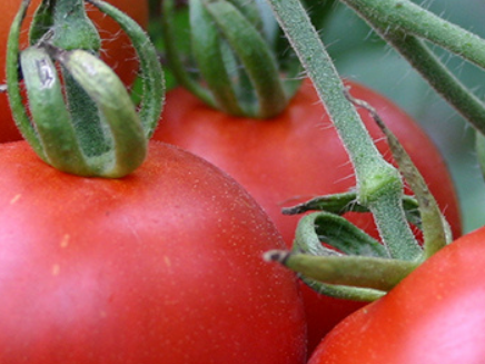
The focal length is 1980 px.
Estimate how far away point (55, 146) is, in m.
0.26
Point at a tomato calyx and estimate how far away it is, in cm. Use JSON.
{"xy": [80, 92], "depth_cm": 26.6}
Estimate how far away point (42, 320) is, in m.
0.25
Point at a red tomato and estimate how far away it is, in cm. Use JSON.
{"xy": [73, 356], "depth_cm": 25.2}
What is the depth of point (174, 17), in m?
0.32
